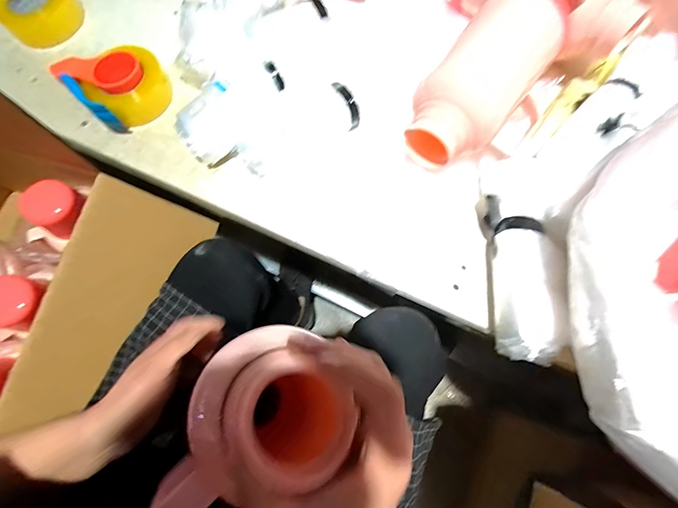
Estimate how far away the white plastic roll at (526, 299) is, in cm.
43.2
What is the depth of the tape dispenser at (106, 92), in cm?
53.1
